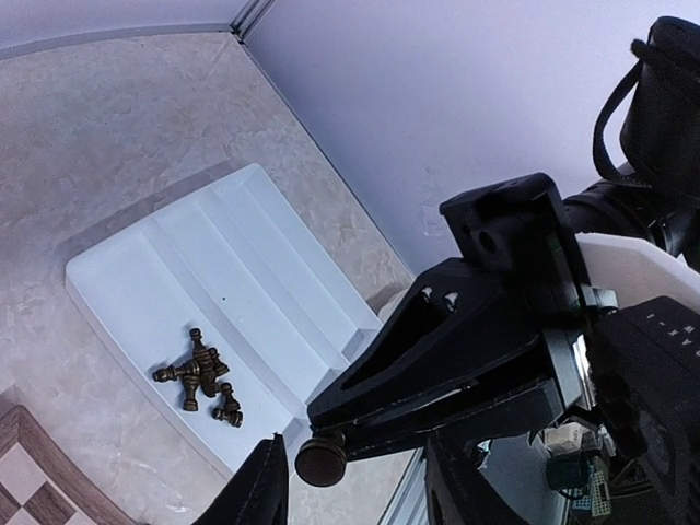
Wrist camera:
> How far am I from the white tray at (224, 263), measured at the fingertips in millimeters?
341 millimetres
> How far forward must the end effector still travel before its fingertips draw even with the chessboard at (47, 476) in millimeters?
37 millimetres
> what's the in-plane offset to the chessboard from the tool tip's line
(Unit: millimeters)
215 millimetres left, 128 millimetres down
